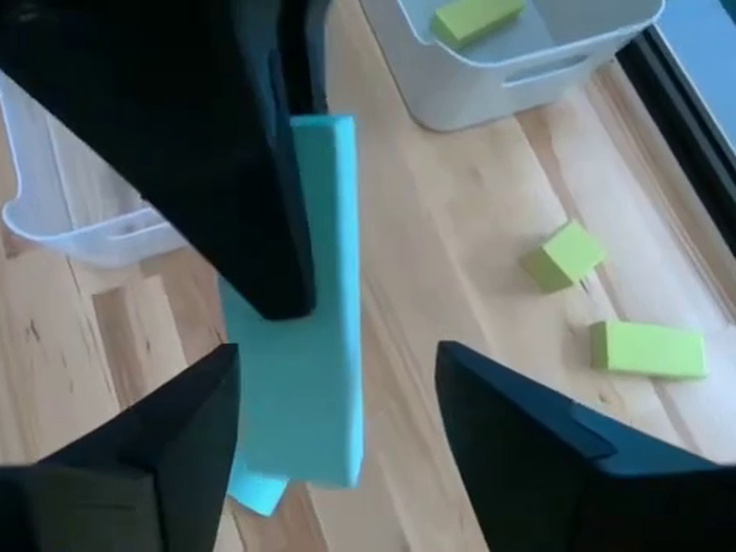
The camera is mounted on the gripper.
[INFO] longest extent of the yellow-green block at pixel x=649, y=350: 7 cm
[INFO] the yellow-green block at pixel x=649, y=350 physical width: 3 cm
